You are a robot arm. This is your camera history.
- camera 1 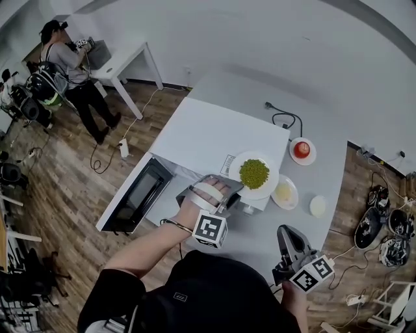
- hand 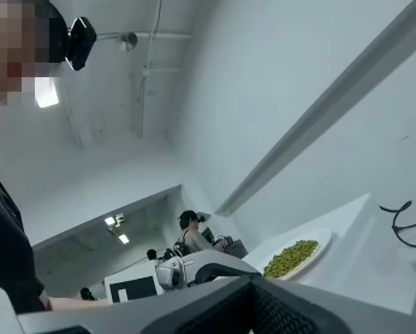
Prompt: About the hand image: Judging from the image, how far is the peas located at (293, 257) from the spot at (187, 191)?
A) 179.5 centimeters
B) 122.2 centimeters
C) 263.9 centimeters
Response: C

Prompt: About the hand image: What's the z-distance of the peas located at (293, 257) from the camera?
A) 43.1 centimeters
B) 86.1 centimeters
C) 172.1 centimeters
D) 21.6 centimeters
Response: D

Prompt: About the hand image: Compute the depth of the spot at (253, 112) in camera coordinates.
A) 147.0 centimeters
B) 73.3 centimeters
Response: A

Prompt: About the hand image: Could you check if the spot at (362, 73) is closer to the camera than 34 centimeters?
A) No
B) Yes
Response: A

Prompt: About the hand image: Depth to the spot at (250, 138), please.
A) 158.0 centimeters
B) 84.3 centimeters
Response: A

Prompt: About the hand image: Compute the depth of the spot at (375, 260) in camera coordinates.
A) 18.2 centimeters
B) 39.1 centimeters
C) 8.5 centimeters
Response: A

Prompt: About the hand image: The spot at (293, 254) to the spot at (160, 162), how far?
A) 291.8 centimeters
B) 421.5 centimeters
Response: A

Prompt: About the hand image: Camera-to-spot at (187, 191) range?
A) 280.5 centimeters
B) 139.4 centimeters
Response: A

